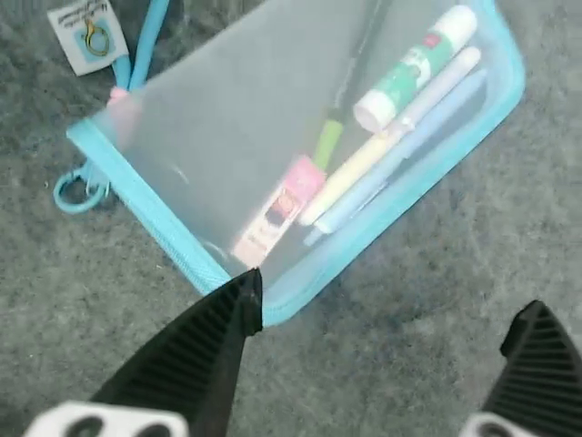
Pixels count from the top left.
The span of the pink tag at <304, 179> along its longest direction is 63 mm.
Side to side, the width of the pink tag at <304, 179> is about 17 mm.
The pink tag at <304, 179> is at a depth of 214 mm.
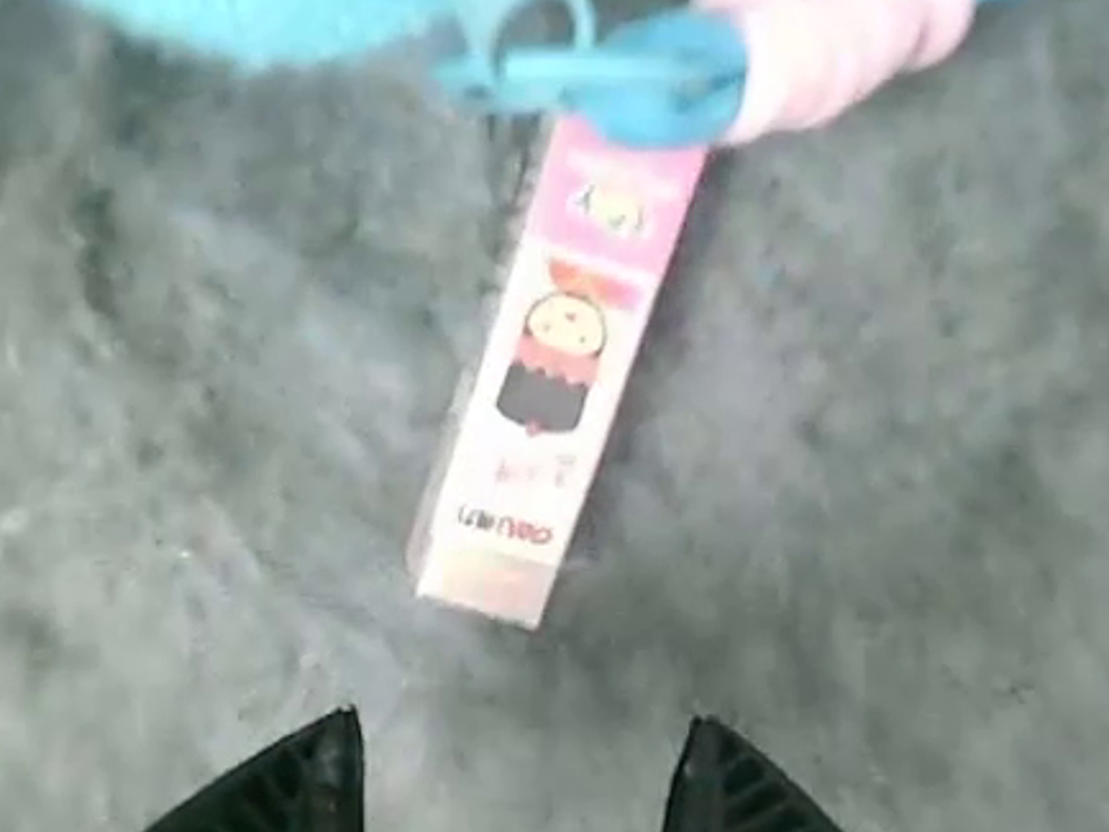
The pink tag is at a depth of 129 mm.
